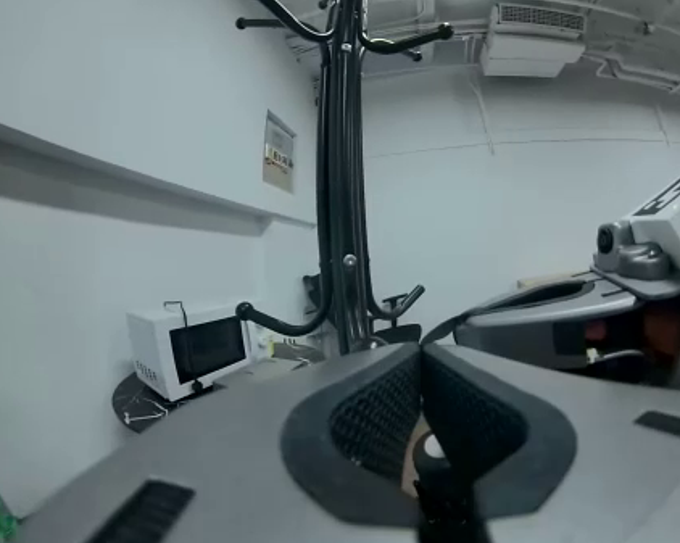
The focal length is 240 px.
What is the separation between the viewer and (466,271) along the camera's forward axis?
201.8 centimetres

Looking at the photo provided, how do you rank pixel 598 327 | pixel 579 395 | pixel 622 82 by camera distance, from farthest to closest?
pixel 622 82, pixel 598 327, pixel 579 395

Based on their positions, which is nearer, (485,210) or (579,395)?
(579,395)

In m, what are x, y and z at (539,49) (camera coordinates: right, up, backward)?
(1.622, 1.941, -1.081)

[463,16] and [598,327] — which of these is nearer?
[598,327]

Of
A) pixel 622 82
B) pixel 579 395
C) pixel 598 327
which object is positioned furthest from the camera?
pixel 622 82

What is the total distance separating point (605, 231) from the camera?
0.324 feet

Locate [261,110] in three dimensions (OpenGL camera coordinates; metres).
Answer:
(-0.614, 1.092, -1.526)

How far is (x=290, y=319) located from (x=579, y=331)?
2004 mm

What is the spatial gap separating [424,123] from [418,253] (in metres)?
1.327

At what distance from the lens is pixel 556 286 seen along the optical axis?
0.128 meters

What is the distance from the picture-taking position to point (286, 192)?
1877mm

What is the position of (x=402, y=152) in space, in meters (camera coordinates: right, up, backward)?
(0.562, 1.158, -2.121)

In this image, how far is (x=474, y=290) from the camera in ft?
6.589

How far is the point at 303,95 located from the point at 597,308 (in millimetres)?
2654

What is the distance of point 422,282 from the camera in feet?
7.079

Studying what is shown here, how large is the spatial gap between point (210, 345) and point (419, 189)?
200.7 cm

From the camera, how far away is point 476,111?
1.819m

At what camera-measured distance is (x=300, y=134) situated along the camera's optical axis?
204.7 cm

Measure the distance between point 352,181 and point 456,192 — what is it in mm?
2140

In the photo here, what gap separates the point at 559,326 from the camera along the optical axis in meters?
0.090

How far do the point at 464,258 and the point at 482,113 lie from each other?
1511 mm

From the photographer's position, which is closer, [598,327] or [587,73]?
[598,327]
